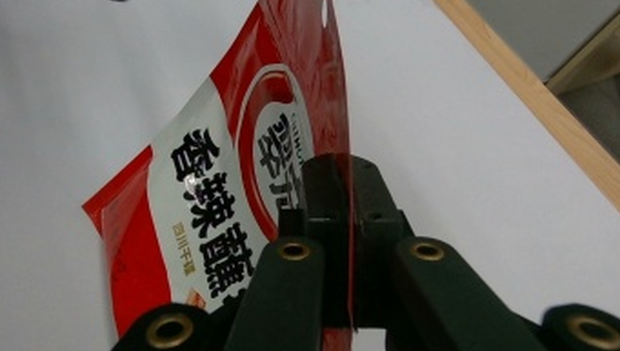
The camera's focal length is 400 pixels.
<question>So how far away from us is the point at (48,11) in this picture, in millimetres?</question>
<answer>approx. 324 mm</answer>
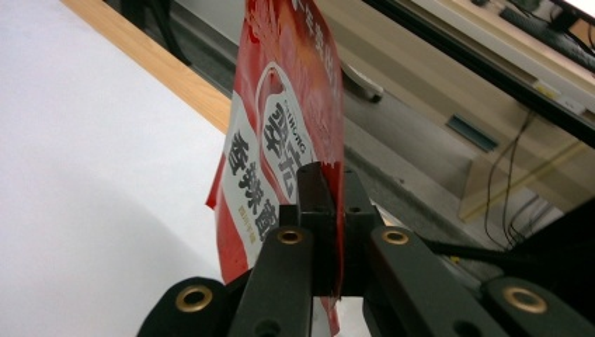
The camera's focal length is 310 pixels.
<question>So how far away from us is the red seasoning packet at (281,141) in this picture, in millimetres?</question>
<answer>approx. 141 mm</answer>
